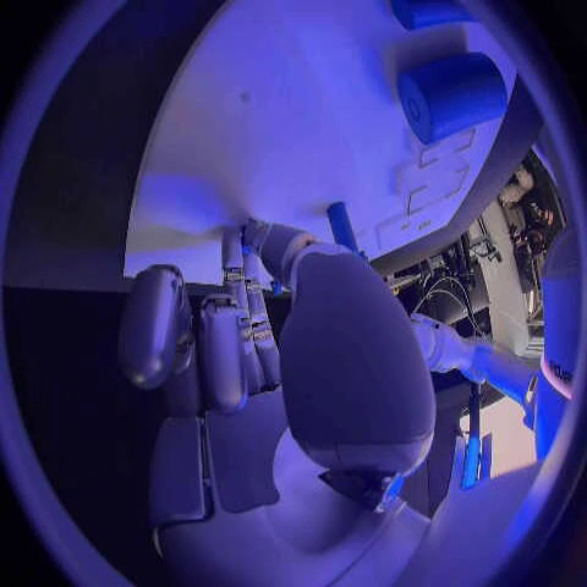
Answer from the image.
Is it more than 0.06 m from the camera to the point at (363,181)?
yep

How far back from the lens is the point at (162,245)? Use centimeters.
10.7 cm

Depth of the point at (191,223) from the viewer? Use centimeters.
10.1 cm

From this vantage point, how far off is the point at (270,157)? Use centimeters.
8.0 cm

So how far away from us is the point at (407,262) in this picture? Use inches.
19.6 in

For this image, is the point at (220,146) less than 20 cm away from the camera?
yep

